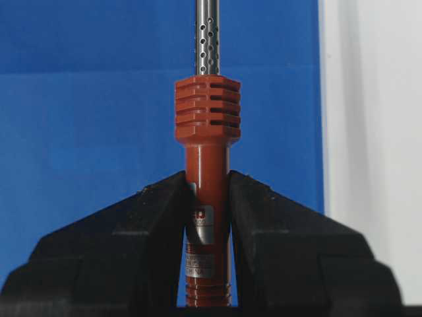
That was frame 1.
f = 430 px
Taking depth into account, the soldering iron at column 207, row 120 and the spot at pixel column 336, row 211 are 16.8 centimetres apart.
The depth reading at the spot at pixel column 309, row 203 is 28.8 centimetres.
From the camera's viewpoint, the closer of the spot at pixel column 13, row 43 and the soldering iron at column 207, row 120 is the soldering iron at column 207, row 120.
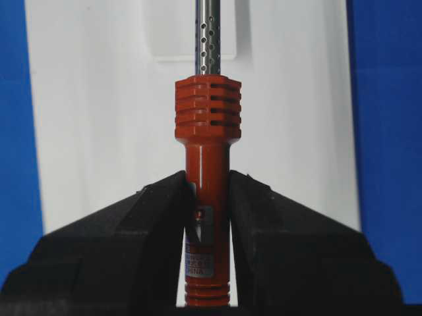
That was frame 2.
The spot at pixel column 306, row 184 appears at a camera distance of 31.3 centimetres.
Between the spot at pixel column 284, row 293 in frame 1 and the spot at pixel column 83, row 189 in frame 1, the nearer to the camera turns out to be the spot at pixel column 284, row 293 in frame 1.
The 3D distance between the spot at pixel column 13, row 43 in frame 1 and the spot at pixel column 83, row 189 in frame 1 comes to 11.2 centimetres.
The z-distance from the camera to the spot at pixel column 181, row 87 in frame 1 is 15.6 centimetres.
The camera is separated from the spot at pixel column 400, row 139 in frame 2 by 32.4 centimetres.
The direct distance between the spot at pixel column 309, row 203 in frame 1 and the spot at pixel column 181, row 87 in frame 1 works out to 16.2 centimetres.
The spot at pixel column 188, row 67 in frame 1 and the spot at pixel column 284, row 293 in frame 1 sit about 24.1 centimetres from each other.
